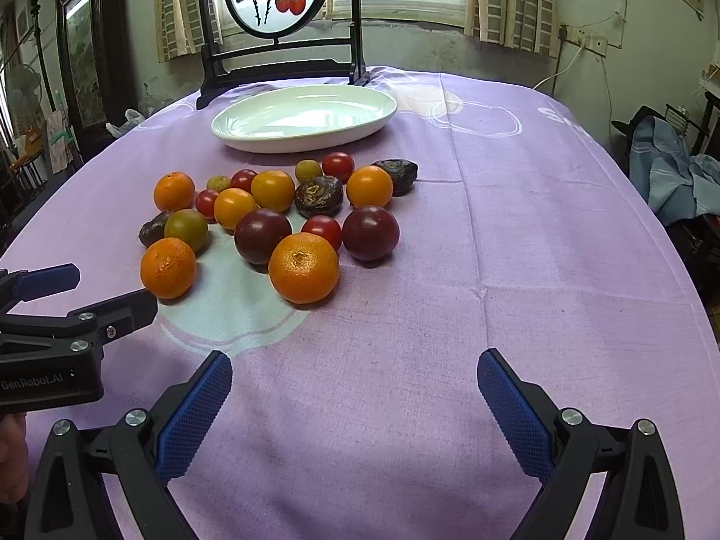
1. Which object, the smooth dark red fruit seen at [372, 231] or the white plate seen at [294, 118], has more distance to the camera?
The white plate.
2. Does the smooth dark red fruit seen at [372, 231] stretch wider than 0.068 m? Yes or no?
No.
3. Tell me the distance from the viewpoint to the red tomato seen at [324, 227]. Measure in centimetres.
21.0 cm.
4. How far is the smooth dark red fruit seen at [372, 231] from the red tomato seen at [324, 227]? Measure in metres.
0.035 m.
